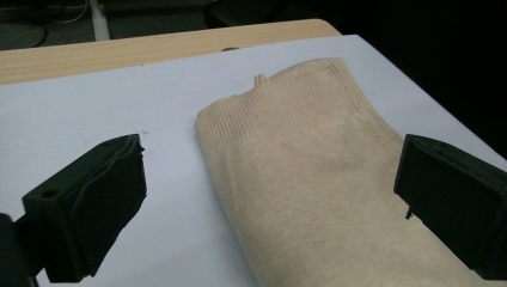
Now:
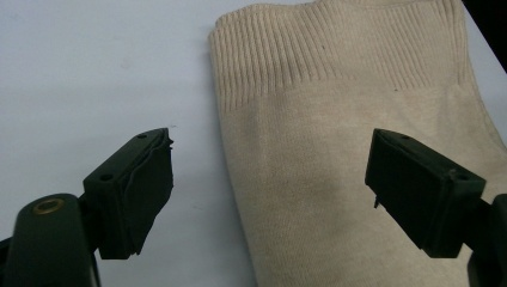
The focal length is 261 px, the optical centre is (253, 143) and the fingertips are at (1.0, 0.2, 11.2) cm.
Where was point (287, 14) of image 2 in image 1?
[235, 102]
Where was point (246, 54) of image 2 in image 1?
[216, 130]
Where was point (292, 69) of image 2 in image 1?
[240, 133]
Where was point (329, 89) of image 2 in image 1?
[262, 138]
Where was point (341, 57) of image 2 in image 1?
[268, 119]
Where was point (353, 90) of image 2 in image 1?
[277, 135]
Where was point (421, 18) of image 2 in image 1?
[318, 81]
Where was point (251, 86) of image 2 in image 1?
[222, 148]
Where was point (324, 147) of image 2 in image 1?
[263, 170]
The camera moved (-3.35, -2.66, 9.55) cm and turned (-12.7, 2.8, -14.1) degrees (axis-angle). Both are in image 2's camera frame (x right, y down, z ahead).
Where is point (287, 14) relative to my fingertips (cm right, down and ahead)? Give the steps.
Same point in image 1: (235, 102)
Lens distortion: small
Corrected for the turn = (235, 102) rotated by (12.7, -2.8, 14.1) degrees = (239, 35)
Parallax in x = 239 - 287 = -48 px
Pixels from centre = 239 - 253 = -14 px
Depth = (focal length × move right - pixels from centre × move ahead) / parallax = (261 × (-3.35) - (-14) × 9.55) / (-48) = (-874.35 - (-133.7)) / (-48) = -740.65 / (-48) = 15.4 cm
Right of the camera = (x - centre x) × depth / focal length = (287 - 253) × 15.4 / 261 = 2.0 cm
Down from the camera = (y - centre y) × depth / focal length = (14 - 143) × 15.4 / 261 = -7.6 cm
From the fingertips = (right, down, depth) - fingertips = (2.0, -7.6, 15.4) - (1.0, 0.2, 11.2) = (1.0, -7.8, 4.2) cm
Between the fingers? no
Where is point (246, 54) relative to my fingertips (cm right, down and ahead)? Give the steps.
Same point in image 1: (216, 130)
Lens distortion: small
Corrected for the turn = (216, 130) rotated by (12.7, -2.8, 14.1) degrees = (213, 60)
Parallax in x = 213 - 246 = -33 px
Pixels from centre = 213 - 253 = -40 px
Depth = (focal length × move right - pixels from centre × move ahead) / parallax = (261 × (-3.35) - (-40) × 9.55) / (-33) = (-874.35 - (-382)) / (-33) = -492.35 / (-33) = 14.9 cm
Right of the camera = (x - centre x) × depth / focal length = (246 - 253) × 14.9 / 261 = -0.4 cm
Down from the camera = (y - centre y) × depth / focal length = (54 - 143) × 14.9 / 261 = -5.1 cm
From the fingertips = (right, down, depth) - fingertips = (-0.4, -5.1, 14.9) - (1.0, 0.2, 11.2) = (-1.4, -5.3, 3.7) cm
Between the fingers? no
